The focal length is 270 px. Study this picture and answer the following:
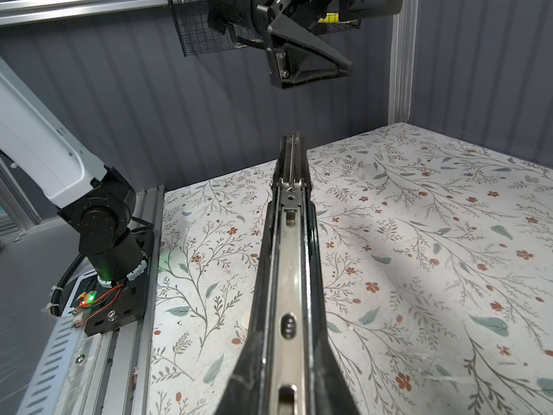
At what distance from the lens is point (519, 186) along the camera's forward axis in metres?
0.442

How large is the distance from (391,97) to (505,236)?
1.901ft

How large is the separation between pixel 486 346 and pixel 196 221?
469mm

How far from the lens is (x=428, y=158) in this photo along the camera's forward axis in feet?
1.893

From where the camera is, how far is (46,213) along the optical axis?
0.645 m

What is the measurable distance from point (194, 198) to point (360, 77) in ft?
1.860

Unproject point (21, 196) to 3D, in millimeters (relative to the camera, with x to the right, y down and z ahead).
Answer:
(-561, -24, 612)

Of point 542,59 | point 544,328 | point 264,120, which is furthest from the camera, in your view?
point 264,120

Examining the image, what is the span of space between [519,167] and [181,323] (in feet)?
2.085

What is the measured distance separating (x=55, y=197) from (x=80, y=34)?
1.262ft

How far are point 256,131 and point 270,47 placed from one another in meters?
0.494

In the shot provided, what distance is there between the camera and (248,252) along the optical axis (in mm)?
434

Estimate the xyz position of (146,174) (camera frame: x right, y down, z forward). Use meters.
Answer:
(-0.327, -0.080, 0.688)

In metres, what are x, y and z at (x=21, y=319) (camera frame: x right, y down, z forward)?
(-0.363, 0.149, 0.403)

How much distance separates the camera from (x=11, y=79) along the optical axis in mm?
295

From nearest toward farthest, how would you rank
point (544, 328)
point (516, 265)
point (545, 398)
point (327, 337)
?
point (327, 337)
point (545, 398)
point (544, 328)
point (516, 265)

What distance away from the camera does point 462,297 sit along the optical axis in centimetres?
30.0

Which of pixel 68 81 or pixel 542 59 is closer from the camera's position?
pixel 542 59

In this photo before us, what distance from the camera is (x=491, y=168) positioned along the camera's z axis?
19.74 inches

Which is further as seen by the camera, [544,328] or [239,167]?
[239,167]

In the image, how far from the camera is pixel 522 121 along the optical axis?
527 millimetres

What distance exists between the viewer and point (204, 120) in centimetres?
67.2

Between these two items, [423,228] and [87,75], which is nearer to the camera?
[423,228]
